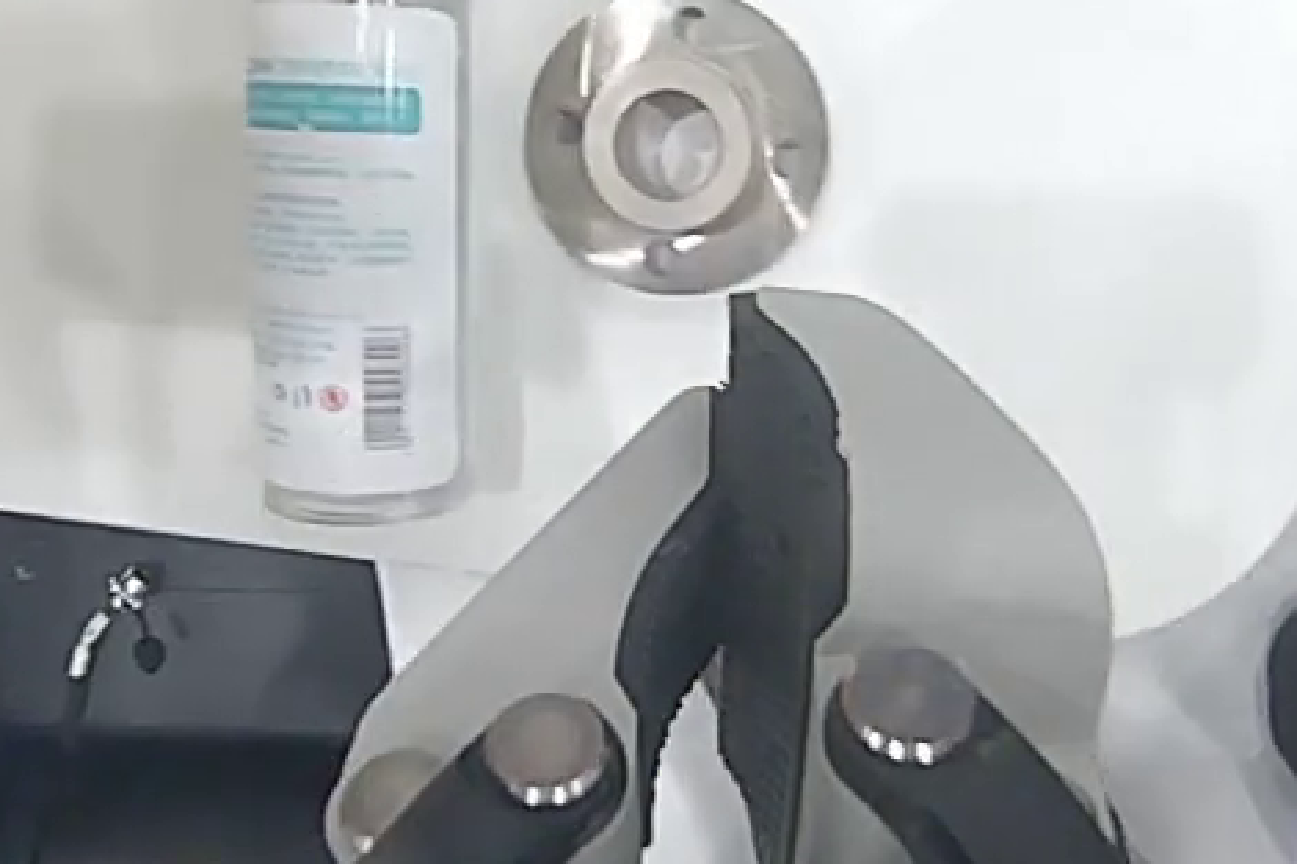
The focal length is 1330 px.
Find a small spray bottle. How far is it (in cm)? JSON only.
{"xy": [360, 20], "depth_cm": 21.3}
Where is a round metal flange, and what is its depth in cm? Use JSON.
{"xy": [677, 131], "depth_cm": 24.0}
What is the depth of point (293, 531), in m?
0.27
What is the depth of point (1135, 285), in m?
0.25
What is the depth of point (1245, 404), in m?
0.25
